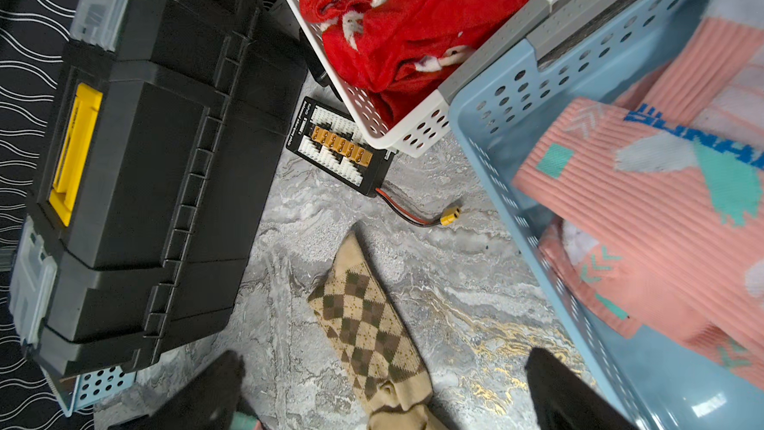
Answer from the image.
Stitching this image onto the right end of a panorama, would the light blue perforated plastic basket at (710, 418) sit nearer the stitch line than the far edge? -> no
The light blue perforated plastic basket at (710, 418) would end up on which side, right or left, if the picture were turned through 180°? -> left
